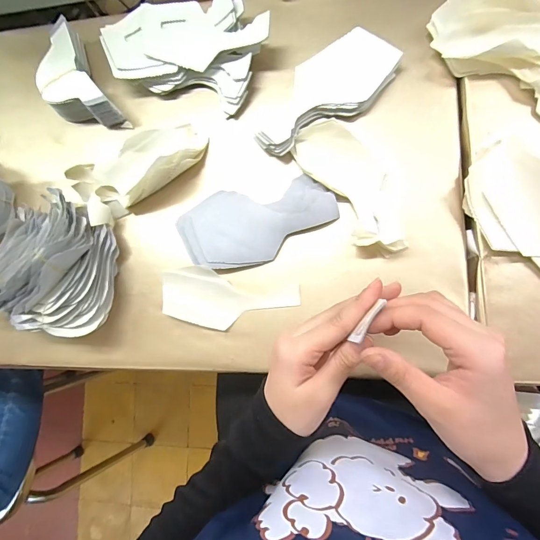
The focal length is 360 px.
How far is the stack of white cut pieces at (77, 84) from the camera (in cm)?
51.8
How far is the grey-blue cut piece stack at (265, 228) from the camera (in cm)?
44.6
